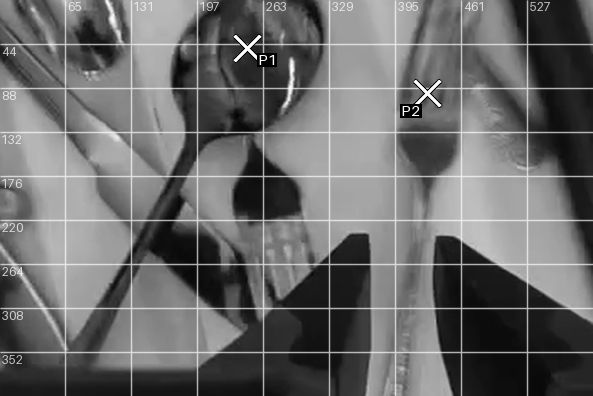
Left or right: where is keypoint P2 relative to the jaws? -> Right.
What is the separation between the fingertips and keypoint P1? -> Approximately 118 mm.
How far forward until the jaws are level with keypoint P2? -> Approximately 109 mm.
